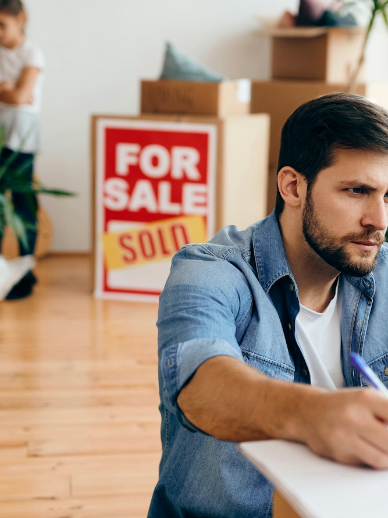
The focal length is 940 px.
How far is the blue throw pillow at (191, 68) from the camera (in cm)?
398.8
